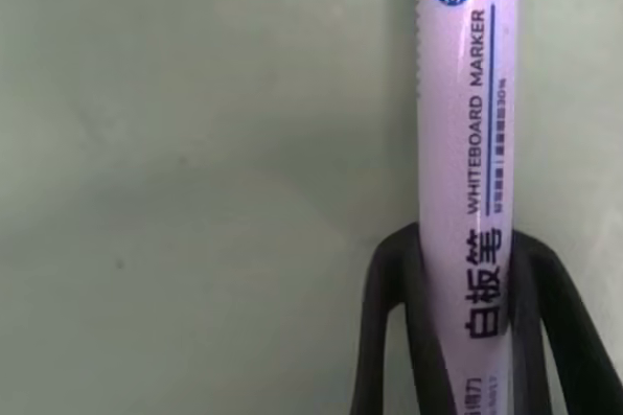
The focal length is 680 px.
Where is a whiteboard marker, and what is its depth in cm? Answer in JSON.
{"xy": [465, 141], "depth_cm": 9.6}
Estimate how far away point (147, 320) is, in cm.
12.3
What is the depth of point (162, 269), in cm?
12.0
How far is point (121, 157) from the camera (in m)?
0.115
